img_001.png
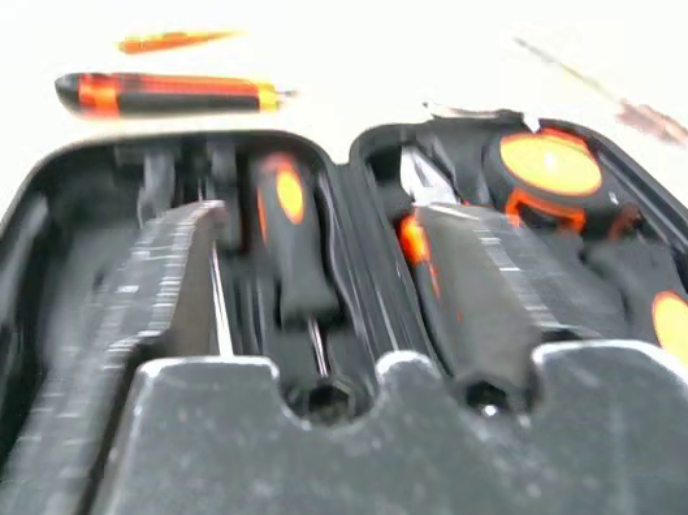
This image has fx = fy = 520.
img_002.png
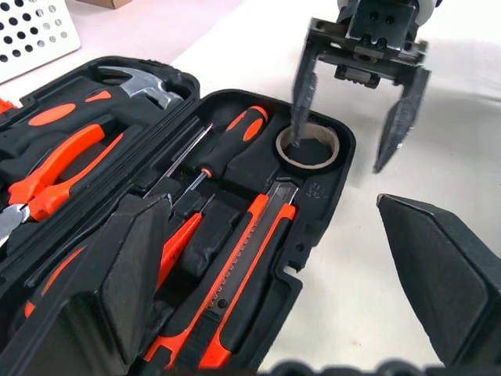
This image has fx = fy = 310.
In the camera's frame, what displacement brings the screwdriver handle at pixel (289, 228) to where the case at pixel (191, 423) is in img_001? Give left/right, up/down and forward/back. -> left: 0.4 in; down: 0.5 in; back: 6.6 in
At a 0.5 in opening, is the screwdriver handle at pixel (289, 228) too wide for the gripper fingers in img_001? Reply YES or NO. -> YES
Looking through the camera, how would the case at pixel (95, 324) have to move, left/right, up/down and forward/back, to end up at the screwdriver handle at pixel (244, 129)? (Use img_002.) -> right: 1.0 in; up: 2.9 in; forward: 7.6 in
